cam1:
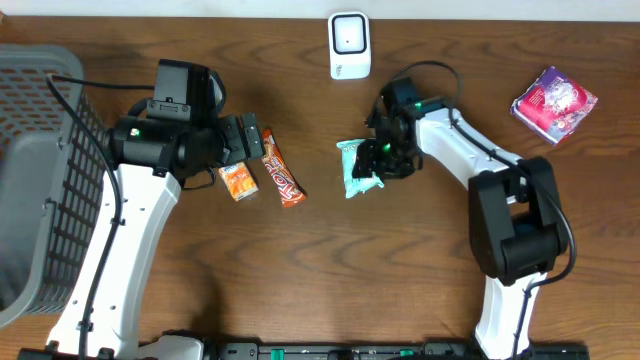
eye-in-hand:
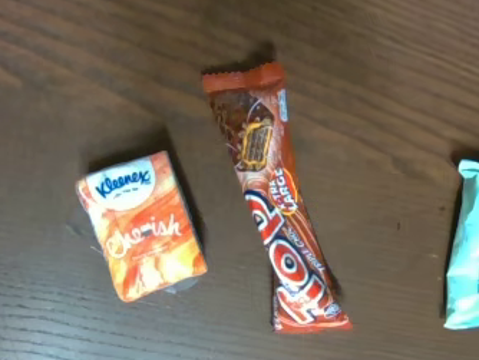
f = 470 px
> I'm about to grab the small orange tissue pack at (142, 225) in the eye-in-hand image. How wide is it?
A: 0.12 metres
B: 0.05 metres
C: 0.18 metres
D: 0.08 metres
B
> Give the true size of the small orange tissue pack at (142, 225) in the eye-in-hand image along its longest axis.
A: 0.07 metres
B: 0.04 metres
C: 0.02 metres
A
